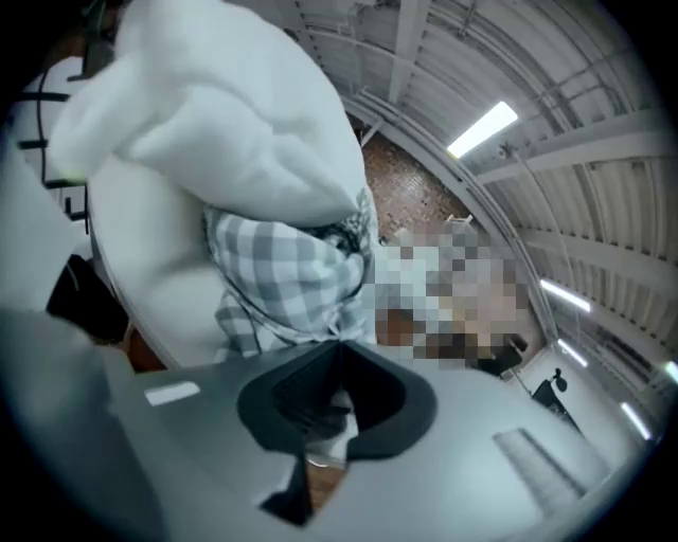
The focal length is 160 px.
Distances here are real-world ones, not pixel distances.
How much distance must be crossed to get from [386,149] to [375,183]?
684 millimetres

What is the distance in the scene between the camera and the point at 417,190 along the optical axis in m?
2.610

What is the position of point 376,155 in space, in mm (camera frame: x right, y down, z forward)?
(651, -1994, 2567)

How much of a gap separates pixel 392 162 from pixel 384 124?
2.519 ft

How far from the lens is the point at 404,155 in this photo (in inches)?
97.71

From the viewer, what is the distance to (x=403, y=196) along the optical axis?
2.689 m

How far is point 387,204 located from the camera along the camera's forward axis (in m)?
2.776

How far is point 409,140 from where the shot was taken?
2355 millimetres

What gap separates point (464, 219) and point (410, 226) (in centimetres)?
94.8

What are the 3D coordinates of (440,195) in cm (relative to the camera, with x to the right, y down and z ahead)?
(183.6, -127.1, 255.8)

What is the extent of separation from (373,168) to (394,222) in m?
1.072

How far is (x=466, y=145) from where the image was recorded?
131.4cm

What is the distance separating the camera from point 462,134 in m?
1.221

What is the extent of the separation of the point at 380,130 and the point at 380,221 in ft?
5.680

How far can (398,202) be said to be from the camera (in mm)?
2730

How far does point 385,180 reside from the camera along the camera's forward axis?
8.757ft

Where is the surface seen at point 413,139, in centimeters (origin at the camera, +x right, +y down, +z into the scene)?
(132.7, -228.1, 233.8)
